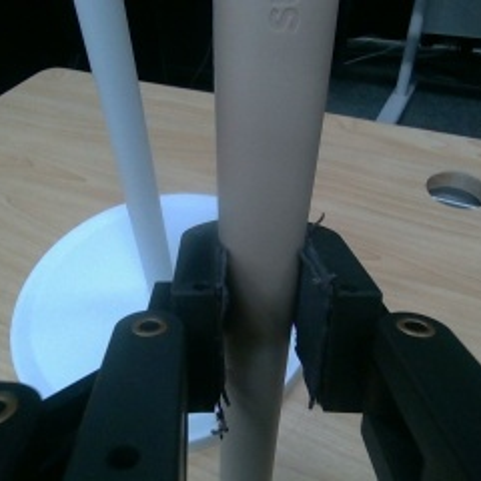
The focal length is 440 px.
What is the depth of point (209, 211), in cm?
35.7
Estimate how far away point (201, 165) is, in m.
0.421
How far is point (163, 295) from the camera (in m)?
0.084
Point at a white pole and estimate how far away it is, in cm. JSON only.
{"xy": [95, 23], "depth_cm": 17.3}
